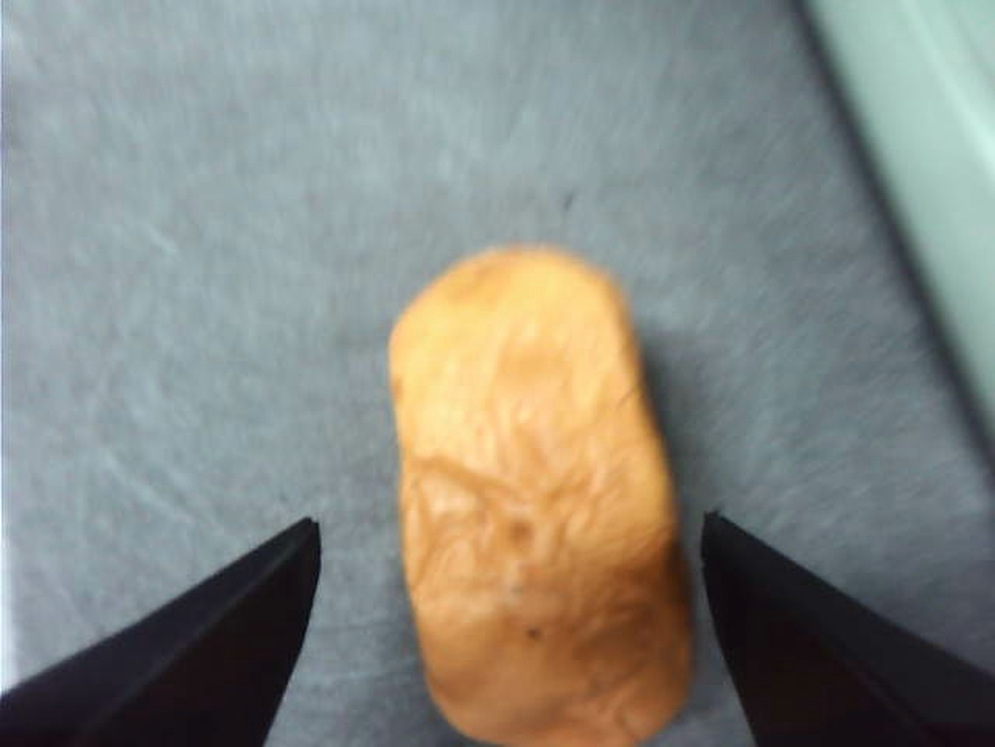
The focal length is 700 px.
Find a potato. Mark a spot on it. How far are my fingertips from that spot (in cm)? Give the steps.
Where the fingertips would meet: at (515, 539), depth ≈ 12.3 cm
Potato: at (544, 561), depth ≈ 11.3 cm
Ahead = object depth - fingertip depth = 11.3 - 12.3 = -1.0 cm
Right of the fingertips ≈ 0.5 cm
Down from the fingertips ≈ 0.1 cm
Distance = sqrt(ahead^2 + right^2 + down^2) = sqrt((-1.0)^2 + 0.5^2 + 0.1^2) = 1.1 cm
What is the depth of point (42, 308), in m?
0.167
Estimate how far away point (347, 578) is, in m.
0.154
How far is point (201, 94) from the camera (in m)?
0.183
